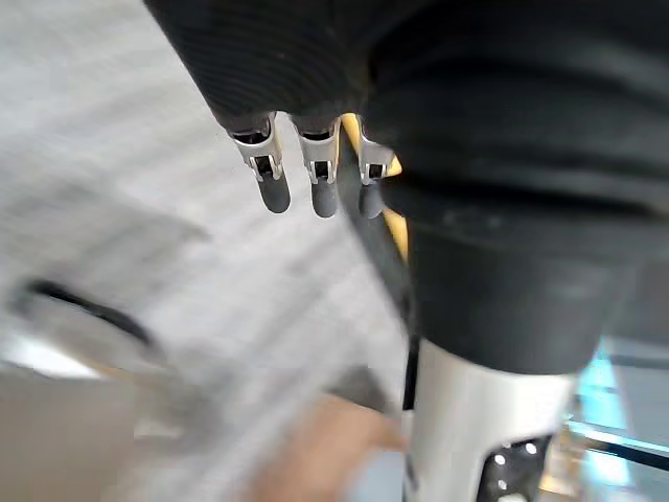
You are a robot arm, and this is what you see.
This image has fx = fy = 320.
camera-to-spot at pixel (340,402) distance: 0.59 meters
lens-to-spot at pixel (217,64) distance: 0.07 meters
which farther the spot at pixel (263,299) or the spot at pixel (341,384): The spot at pixel (341,384)
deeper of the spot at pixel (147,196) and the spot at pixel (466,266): The spot at pixel (147,196)
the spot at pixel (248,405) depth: 0.52 meters
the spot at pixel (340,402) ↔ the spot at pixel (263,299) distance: 0.24 meters
